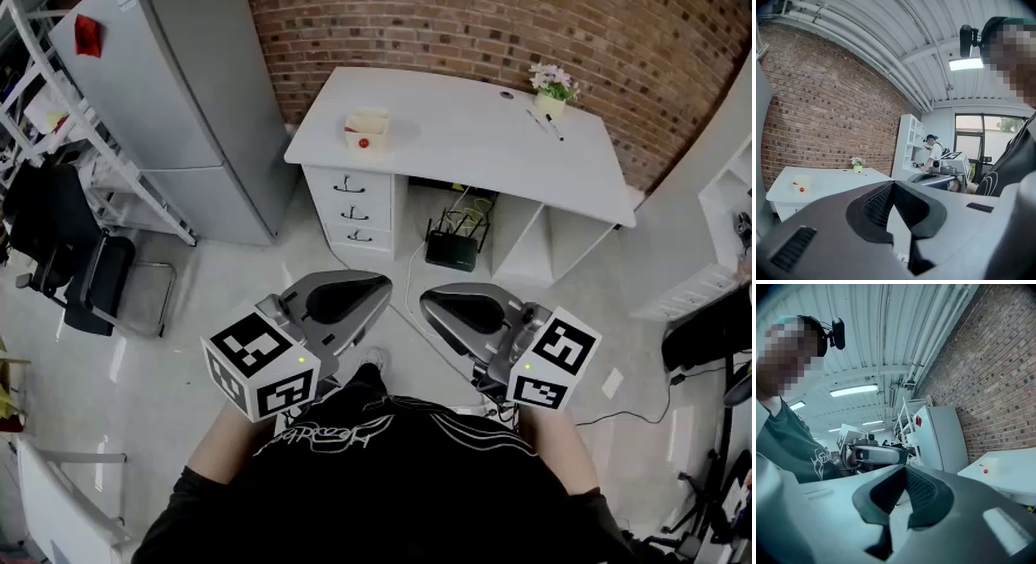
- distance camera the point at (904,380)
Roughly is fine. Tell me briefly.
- The z-distance from the camera to the point at (904,380) is 200 centimetres.
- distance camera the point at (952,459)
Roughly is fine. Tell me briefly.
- The z-distance from the camera to the point at (952,459) is 88 centimetres.
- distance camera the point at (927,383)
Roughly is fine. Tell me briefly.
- The z-distance from the camera to the point at (927,383) is 182 centimetres.
